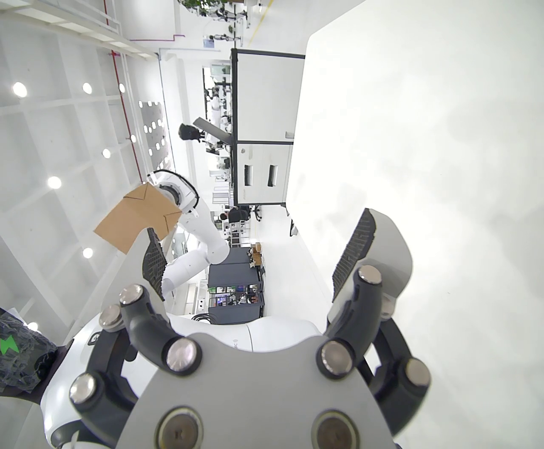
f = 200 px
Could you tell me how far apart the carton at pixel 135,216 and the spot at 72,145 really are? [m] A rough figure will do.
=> 6.7 m
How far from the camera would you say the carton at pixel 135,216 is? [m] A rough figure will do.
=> 0.3 m
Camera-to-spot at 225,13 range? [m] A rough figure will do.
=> 4.5 m
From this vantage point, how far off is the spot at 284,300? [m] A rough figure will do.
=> 3.8 m
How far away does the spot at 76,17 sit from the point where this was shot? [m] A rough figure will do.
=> 3.6 m
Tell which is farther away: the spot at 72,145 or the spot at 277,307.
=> the spot at 72,145
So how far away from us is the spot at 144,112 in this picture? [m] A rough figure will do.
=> 7.1 m
